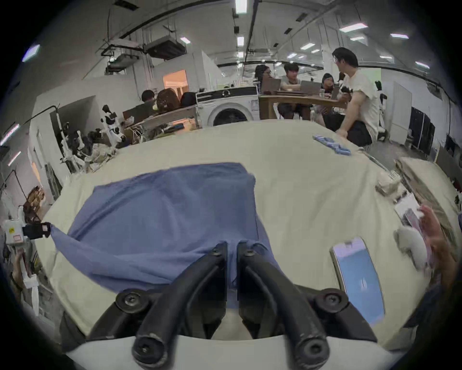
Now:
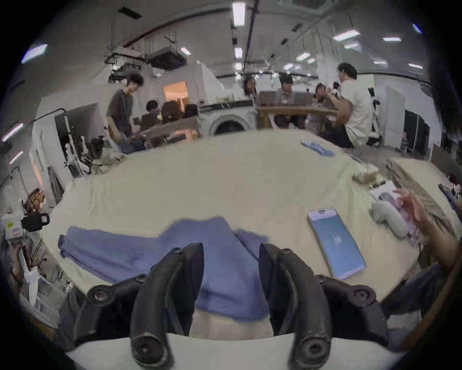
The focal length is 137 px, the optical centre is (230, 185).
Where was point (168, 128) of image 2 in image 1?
[164, 118]
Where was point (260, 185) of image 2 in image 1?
[269, 197]
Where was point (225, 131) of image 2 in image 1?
[226, 119]
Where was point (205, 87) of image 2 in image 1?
[206, 76]
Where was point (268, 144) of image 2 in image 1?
[275, 137]
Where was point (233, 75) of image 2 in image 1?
[235, 64]
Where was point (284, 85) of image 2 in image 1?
[289, 73]
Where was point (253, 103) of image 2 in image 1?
[256, 91]
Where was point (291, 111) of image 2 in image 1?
[296, 100]
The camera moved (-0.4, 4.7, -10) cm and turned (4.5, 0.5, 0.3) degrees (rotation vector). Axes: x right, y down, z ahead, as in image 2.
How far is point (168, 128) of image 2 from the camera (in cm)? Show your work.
In image 1: (164, 118)
Lens distortion: too large to triangulate
Depth by eye ≈ 139.5 cm
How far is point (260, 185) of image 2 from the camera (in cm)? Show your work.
In image 1: (269, 197)
Lens distortion: small
Corrected for the turn = (269, 197) rotated by (-4.5, -0.5, -0.3) degrees = (268, 208)
Shift in y = 208 - 185 = 23 px
Pixels from centre = 208 - 185 = 23 px
Depth = (focal length * move down - pixels from centre * move ahead) / shift = (137 * 4.7 - 23 * (-10)) / 23 = (643.9 - (-230)) / 23 = 873.9 / 23 = 38.0 cm
